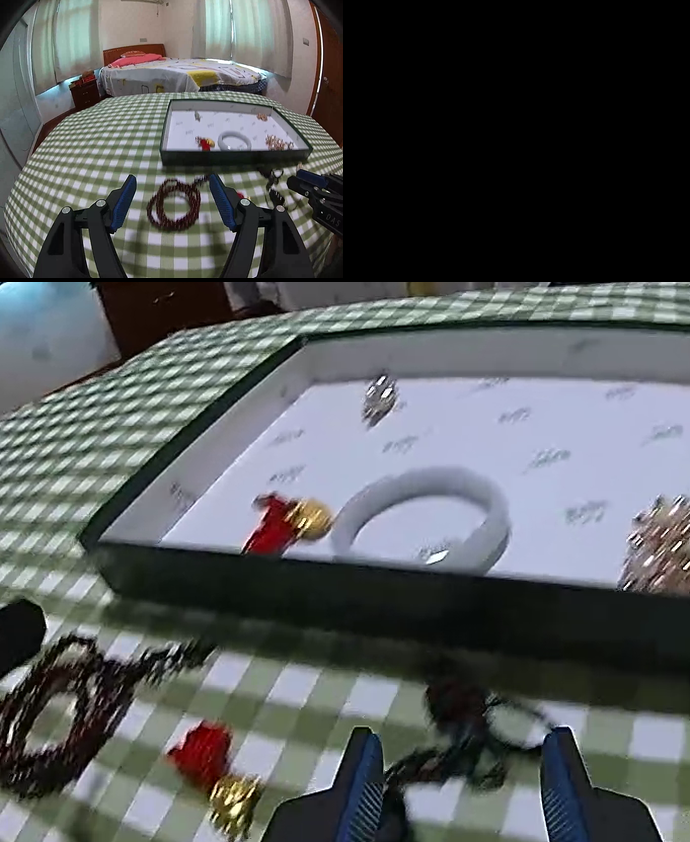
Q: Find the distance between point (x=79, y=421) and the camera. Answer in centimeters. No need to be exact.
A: roughly 51 centimetres
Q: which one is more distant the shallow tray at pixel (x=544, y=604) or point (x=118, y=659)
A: point (x=118, y=659)
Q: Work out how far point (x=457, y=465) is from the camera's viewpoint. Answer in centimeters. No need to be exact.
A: roughly 28 centimetres
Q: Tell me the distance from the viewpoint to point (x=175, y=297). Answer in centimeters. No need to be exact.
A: roughly 206 centimetres
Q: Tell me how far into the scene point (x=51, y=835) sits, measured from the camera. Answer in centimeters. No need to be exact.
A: roughly 18 centimetres
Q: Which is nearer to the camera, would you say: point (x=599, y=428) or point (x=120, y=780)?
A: point (x=120, y=780)
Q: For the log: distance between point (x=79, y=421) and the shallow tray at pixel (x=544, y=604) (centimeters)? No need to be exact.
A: roughly 47 centimetres
